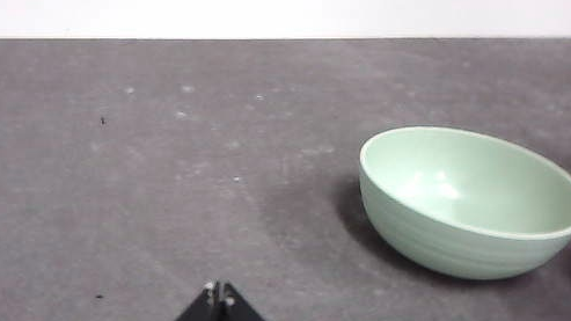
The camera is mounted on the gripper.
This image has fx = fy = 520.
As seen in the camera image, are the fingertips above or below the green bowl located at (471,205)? In the camera image, the fingertips are below the green bowl located at (471,205).
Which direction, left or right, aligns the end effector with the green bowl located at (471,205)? I'm going with right.
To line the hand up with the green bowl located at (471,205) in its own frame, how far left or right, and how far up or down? Move 184 millimetres to the right and 70 millimetres down.
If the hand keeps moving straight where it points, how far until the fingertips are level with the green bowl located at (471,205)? Roughly 243 millimetres.
